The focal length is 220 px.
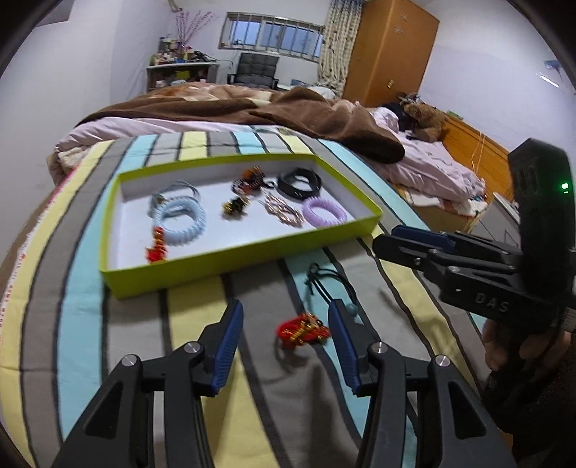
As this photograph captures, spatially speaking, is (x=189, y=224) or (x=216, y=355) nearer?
(x=216, y=355)

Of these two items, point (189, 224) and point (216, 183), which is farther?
point (216, 183)

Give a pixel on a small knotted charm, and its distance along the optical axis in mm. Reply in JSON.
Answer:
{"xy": [301, 333], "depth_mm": 127}

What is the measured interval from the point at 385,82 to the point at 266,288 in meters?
2.256

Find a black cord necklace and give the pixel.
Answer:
(329,279)

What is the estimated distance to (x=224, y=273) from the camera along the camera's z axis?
17.3 cm

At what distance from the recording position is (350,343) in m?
0.081

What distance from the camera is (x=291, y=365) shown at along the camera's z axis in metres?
0.132

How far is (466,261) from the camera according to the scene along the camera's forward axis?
9.8 centimetres

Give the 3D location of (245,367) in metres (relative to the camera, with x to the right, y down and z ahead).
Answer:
(-0.025, 0.077, 0.127)

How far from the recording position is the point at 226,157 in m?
0.255

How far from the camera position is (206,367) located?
0.070 m

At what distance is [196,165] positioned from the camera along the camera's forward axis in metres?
0.240

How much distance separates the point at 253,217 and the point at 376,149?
56.4 centimetres

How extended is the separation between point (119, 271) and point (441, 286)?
0.194 metres

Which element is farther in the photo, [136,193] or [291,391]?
[136,193]

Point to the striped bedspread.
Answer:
(83, 288)

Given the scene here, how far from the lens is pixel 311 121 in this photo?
65.7 cm

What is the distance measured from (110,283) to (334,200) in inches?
10.72

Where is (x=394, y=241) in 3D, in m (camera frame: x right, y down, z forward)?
(0.076, -0.005, 0.141)
